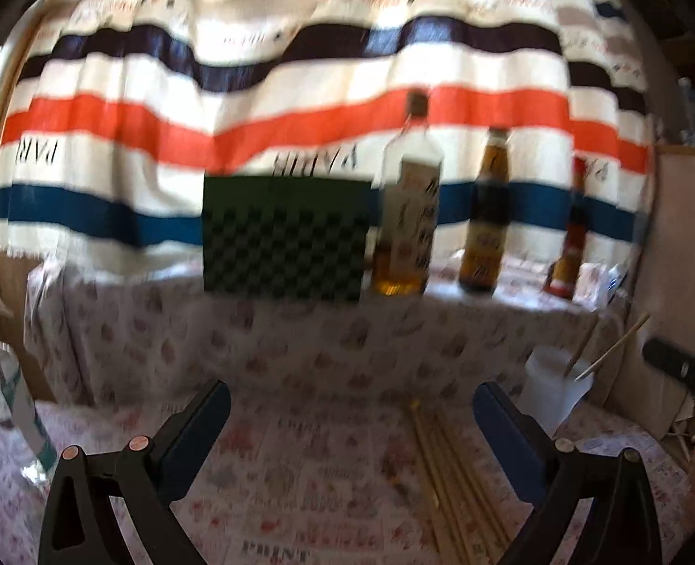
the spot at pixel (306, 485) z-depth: 9 in
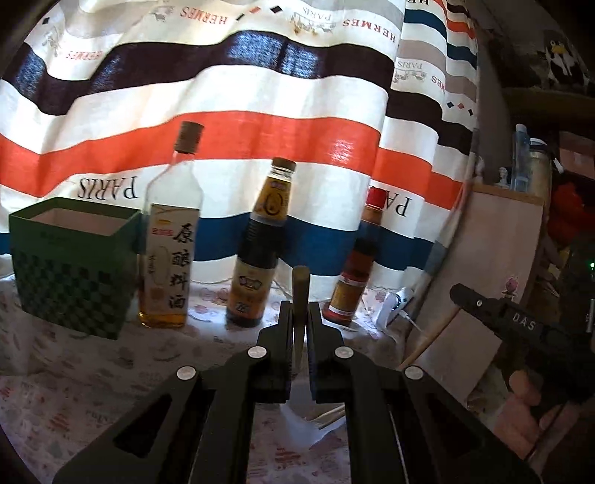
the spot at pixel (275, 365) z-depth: 3 in
